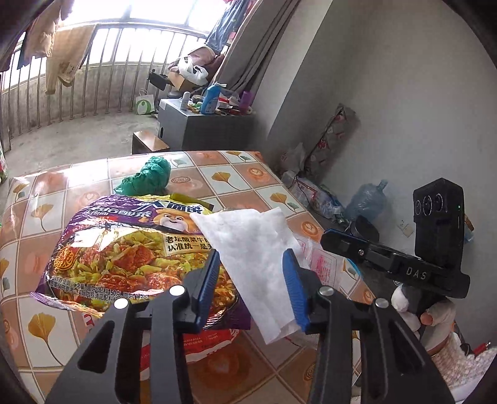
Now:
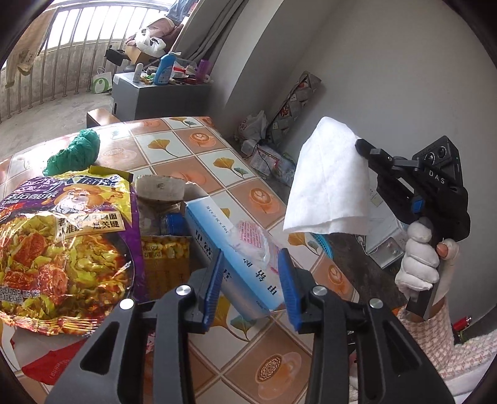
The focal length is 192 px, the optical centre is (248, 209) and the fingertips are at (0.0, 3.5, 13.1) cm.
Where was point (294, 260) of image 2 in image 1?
[337, 283]
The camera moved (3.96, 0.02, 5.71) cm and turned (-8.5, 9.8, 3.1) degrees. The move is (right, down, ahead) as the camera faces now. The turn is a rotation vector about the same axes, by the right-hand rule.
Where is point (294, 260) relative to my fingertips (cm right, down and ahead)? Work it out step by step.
Match in image 1: (337, 283)
Lens distortion: too large to triangulate
Depth ≈ 28.4 cm
Right of the camera ≈ 7.1 cm
Down from the camera ≈ 8.0 cm
From the fingertips = (right, down, depth) - fingertips = (7.1, 8.0, 28.4) - (0.0, 3.5, 13.1) = (7.1, 4.5, 15.3) cm
Is that point where the fingertips would close? no
